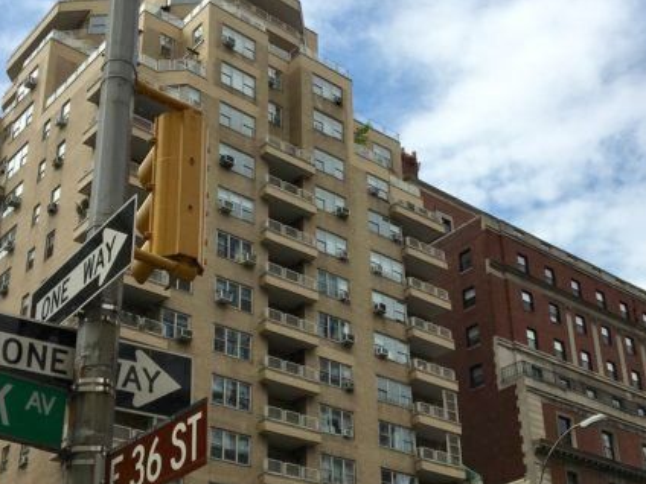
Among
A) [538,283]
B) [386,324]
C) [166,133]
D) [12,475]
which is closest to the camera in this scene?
[166,133]

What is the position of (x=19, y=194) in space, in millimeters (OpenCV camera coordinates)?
(-17861, -2769, 64130)

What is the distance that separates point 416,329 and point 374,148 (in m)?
14.4

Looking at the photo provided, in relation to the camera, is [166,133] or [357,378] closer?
[166,133]

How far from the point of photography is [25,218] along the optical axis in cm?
6180

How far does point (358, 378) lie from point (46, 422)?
172ft

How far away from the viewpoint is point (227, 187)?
2306 inches

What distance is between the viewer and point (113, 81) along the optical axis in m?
7.68

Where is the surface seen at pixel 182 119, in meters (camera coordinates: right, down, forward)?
(-0.85, -0.74, 6.56)

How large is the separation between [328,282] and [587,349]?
87.6 ft

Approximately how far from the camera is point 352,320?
60442 mm

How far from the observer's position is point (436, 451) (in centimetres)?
5946

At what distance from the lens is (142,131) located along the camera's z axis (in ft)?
169

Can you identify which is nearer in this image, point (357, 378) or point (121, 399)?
point (121, 399)

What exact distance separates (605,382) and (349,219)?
25065mm

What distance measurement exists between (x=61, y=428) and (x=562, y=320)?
73.5 metres

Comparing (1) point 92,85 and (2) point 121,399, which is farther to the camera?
(1) point 92,85

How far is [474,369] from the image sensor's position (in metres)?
71.8

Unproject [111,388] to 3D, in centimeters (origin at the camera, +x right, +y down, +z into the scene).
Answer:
(-133, 93, 673)

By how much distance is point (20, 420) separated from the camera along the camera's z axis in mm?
6610

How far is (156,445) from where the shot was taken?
6416 mm

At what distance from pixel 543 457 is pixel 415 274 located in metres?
14.6

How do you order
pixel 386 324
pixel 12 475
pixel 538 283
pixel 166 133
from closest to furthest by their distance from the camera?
1. pixel 166 133
2. pixel 12 475
3. pixel 386 324
4. pixel 538 283
